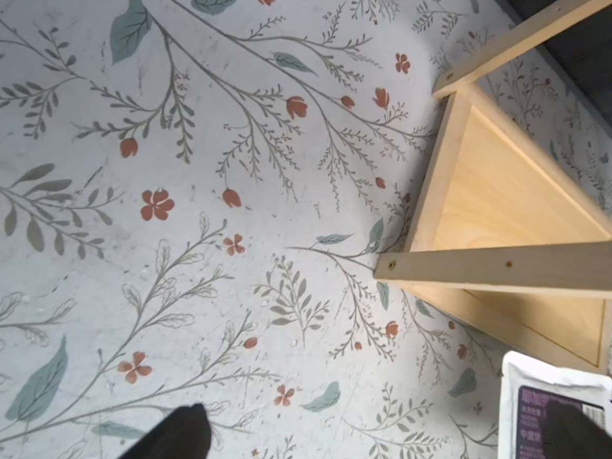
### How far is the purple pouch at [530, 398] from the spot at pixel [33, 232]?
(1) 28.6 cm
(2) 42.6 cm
(1)

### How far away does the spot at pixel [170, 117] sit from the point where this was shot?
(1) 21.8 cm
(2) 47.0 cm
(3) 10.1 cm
(1)

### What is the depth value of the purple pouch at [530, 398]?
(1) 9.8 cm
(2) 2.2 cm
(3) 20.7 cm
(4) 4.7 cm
(3)

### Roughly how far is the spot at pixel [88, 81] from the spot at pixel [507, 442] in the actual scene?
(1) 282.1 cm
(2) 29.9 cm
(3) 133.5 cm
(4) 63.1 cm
(2)

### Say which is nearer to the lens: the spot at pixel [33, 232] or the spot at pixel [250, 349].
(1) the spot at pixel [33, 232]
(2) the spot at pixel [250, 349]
(1)

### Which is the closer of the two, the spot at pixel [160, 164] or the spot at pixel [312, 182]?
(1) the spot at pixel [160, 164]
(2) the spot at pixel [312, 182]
(1)

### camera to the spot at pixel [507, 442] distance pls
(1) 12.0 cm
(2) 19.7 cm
(2)

